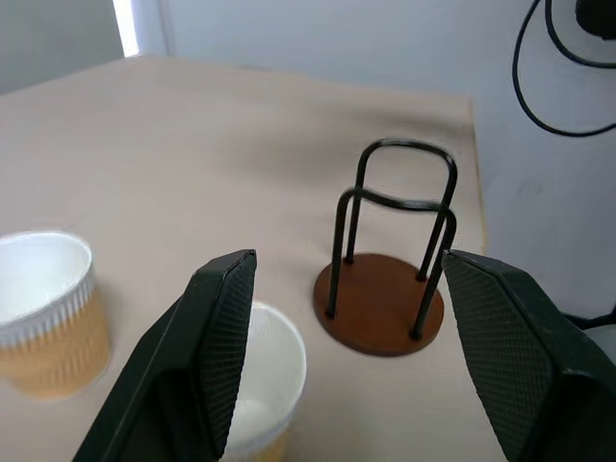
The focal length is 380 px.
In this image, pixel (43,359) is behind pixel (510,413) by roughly 11.8 cm.
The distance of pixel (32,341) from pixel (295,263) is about 19.9 cm.
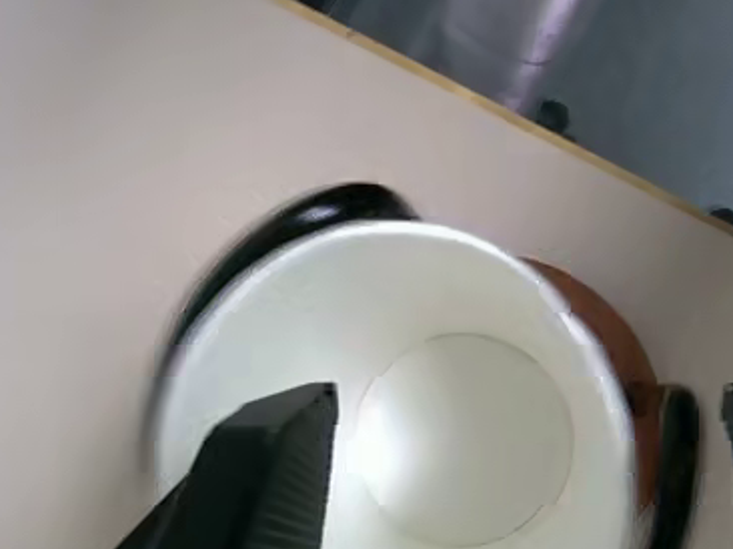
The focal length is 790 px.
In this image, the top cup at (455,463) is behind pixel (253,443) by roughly 12.2 cm.
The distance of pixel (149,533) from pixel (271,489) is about 1.1 cm.
